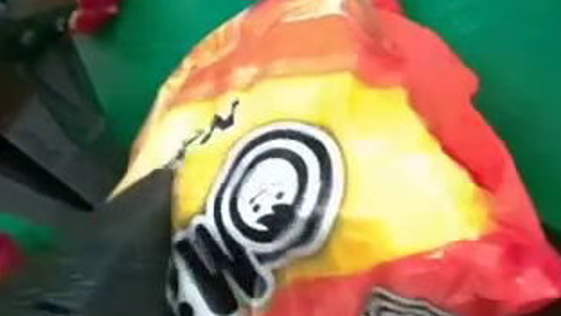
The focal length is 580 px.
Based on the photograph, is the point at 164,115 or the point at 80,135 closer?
the point at 164,115

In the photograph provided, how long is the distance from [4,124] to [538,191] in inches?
5.39

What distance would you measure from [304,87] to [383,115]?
0.015 metres

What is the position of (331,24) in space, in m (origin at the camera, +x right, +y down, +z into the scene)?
(0.010, -0.026, 0.111)

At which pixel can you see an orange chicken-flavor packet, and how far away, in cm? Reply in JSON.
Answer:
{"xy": [310, 228], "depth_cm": 9.0}

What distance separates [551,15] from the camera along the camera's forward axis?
0.143 m

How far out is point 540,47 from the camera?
0.468 feet

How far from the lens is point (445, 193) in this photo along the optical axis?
8.5 cm

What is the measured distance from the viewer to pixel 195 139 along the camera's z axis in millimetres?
111

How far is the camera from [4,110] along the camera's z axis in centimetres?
15.6

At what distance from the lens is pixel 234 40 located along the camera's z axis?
123 millimetres

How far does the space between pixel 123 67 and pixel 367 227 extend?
5.71 inches

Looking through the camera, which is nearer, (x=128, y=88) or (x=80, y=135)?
(x=80, y=135)

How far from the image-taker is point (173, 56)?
19.7 cm

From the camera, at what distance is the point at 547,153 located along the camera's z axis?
137 millimetres

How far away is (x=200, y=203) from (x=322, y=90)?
0.028 m

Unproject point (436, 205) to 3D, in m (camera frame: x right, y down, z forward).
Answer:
(0.022, 0.007, 0.085)

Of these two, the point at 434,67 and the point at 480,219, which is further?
the point at 434,67
